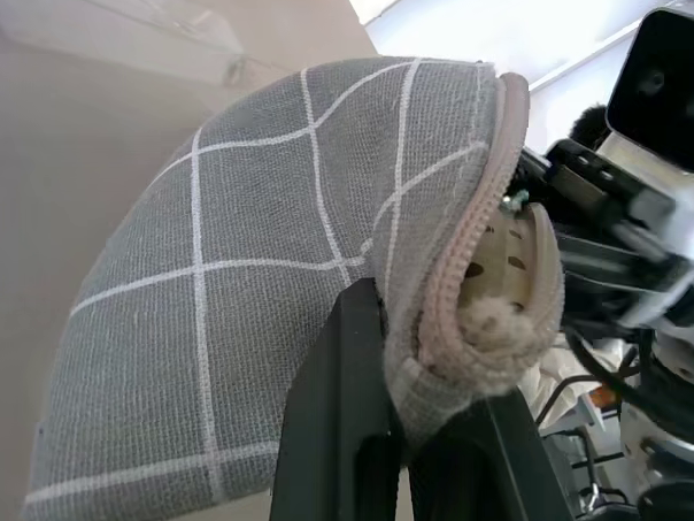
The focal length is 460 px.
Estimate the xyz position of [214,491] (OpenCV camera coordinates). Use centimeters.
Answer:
(-2.4, 4.1, 8.0)

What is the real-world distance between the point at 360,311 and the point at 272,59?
0.314m

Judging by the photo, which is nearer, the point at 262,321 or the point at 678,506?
the point at 262,321

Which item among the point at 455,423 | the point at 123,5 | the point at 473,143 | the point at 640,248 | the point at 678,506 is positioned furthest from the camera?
the point at 678,506

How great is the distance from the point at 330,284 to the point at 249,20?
310 millimetres

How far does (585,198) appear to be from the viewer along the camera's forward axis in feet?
0.478

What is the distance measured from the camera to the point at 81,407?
84 millimetres

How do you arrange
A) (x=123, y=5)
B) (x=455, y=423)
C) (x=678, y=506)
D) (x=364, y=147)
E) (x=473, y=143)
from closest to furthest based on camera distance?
(x=455, y=423)
(x=473, y=143)
(x=364, y=147)
(x=123, y=5)
(x=678, y=506)

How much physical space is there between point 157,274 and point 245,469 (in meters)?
0.047

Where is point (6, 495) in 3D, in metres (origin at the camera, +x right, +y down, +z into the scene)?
(-0.059, 0.041, 0.078)

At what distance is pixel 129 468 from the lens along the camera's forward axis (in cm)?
7.7

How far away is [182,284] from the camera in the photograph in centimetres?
9.9

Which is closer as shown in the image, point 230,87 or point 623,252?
point 623,252

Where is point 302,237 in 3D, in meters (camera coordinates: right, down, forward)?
(-0.011, -0.006, 0.110)

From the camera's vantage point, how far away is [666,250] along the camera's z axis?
0.462ft

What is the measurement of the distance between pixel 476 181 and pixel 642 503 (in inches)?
13.85

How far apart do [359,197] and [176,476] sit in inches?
2.74

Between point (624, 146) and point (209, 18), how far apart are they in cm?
24.7

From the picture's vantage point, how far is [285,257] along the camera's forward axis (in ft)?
0.348

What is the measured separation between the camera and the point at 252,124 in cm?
13.6

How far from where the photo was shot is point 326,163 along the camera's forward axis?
0.120 meters

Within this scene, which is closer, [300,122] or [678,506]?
[300,122]

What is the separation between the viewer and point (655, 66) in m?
0.141
